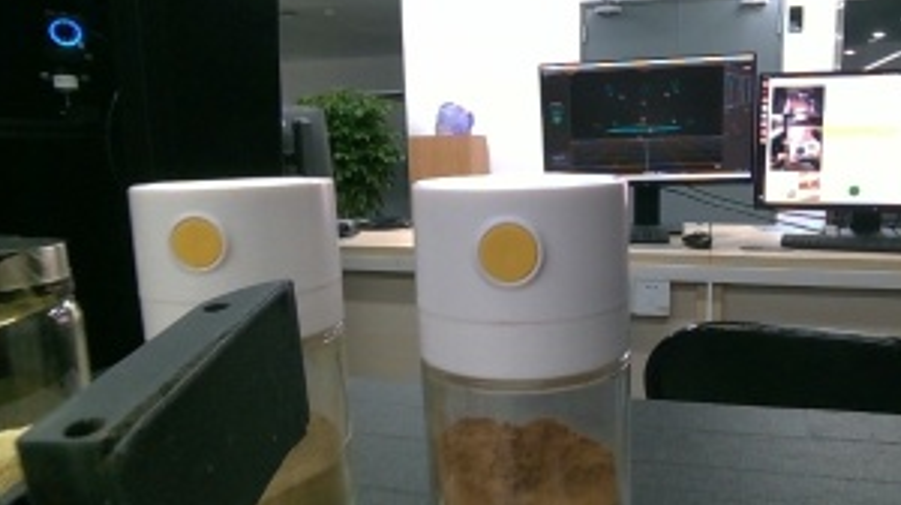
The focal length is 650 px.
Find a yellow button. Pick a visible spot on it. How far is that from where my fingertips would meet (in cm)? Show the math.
Where the fingertips would meet: at (601, 299), depth ≈ 11.2 cm
Yellow button: at (512, 241), depth ≈ 15.3 cm
Forward = object depth − fingertip depth = 15.3 − 11.2 = 4.1 cm
Right of the fingertips ≈ -1.8 cm
Down from the fingertips ≈ -1.1 cm
Distance = √(forward² + right² + down²) = √(4.1² + (-1.8)² + (-1.1)²) = 4.6 cm
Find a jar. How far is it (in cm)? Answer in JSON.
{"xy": [1, 347], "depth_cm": 22.6}
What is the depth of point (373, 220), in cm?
216.0
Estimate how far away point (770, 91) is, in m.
1.685
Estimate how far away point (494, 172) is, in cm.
485.4
